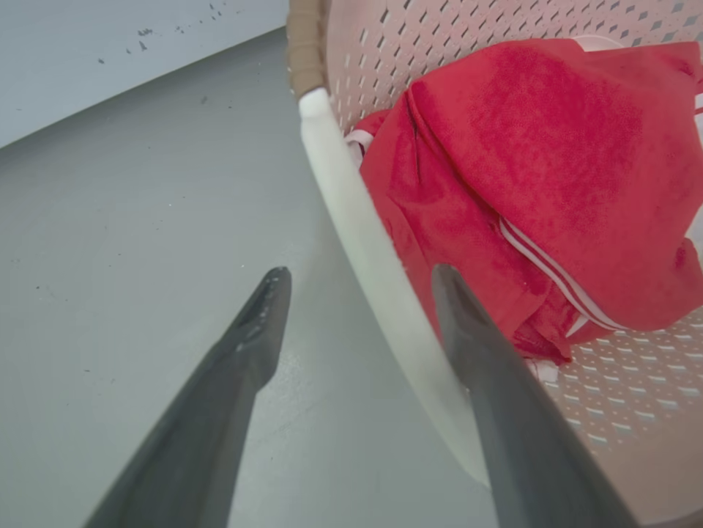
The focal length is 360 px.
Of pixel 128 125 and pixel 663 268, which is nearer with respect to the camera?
pixel 663 268

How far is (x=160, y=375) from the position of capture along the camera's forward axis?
10.52 inches

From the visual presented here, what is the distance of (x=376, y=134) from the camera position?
0.22 meters

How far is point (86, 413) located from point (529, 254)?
323mm

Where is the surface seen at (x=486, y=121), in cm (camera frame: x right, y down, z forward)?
(8.0, -8.5, 20.6)

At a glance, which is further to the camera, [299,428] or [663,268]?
[299,428]

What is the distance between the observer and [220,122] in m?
0.27

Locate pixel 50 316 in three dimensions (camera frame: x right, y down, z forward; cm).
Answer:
(-22.1, 3.8, 26.9)

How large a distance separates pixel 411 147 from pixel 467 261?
0.256ft

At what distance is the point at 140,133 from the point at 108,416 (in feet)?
0.69

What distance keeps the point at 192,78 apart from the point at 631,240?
1.016ft

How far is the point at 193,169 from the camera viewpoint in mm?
267

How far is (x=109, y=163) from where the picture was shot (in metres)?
0.27

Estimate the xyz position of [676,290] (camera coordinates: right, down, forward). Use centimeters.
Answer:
(18.0, 1.5, 18.4)

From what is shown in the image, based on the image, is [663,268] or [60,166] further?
[60,166]

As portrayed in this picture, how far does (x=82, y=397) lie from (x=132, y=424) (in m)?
0.04

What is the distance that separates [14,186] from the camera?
269 millimetres

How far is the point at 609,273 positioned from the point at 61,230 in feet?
1.19

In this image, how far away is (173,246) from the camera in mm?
267

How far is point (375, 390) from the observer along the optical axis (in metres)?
0.26

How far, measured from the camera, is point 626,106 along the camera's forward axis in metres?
0.19
